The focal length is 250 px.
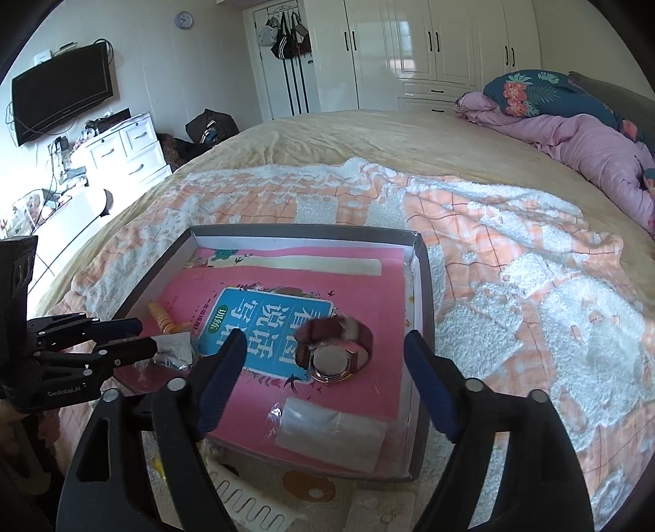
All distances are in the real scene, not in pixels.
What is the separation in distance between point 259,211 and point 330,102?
2.386 m

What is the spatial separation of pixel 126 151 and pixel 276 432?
1660mm

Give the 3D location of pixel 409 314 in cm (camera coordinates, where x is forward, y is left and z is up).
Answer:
(21.8, -7.7, -4.2)

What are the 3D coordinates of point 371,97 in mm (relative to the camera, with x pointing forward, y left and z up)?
(2035, -458, 1696)

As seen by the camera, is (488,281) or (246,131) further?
(246,131)

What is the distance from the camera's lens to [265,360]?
0.197 meters

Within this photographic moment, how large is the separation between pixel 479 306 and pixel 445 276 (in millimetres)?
49

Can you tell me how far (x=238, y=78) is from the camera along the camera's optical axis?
2.239 meters

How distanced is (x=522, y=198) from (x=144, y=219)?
0.792m

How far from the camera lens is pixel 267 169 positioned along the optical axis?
54.5 centimetres

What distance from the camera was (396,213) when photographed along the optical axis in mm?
331

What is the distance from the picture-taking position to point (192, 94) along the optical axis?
1.682 meters

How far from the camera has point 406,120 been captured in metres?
1.010

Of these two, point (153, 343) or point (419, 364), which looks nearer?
point (419, 364)

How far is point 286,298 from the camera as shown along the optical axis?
24.4 centimetres

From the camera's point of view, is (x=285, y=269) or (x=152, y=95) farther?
(x=152, y=95)

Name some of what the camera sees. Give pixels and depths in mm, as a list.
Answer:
- pink book (369, 295): 241 mm
- tray (426, 295): 197 mm

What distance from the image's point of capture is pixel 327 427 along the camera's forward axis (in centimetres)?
13.7
